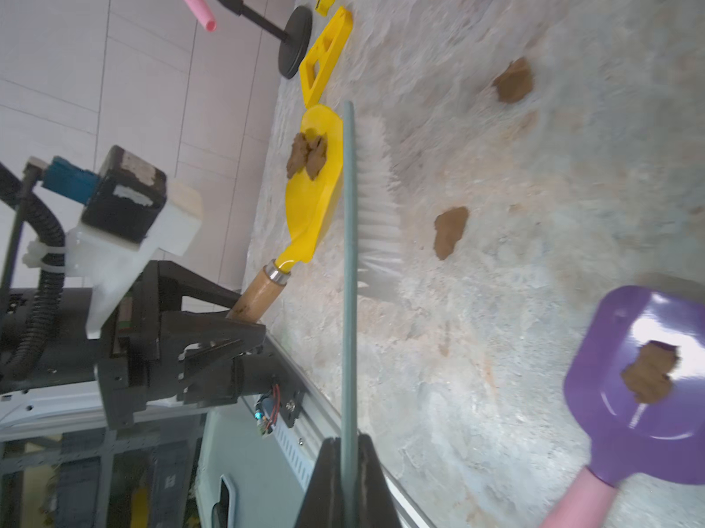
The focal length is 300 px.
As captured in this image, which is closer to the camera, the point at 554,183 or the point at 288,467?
the point at 554,183

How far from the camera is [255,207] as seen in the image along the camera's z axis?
742 millimetres

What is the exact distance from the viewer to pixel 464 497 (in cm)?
23.6

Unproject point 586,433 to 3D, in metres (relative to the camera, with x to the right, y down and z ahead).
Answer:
(0.144, 0.098, 0.182)

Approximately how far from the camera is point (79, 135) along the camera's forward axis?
543mm

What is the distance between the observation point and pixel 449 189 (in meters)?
0.288

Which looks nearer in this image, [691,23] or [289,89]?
[691,23]

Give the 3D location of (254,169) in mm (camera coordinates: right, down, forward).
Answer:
(-237, -209, 719)

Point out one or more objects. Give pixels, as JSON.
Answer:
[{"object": "thin grey-green brush", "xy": [349, 274]}]

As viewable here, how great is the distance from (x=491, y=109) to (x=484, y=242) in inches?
4.26

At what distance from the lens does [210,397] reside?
43.9 cm

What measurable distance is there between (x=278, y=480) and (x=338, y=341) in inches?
10.17

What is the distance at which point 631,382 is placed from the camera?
168mm

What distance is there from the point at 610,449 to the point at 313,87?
548 millimetres

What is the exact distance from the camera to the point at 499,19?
0.891ft

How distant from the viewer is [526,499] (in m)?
0.203

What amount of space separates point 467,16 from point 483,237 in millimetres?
204

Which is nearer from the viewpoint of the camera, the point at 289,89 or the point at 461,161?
the point at 461,161
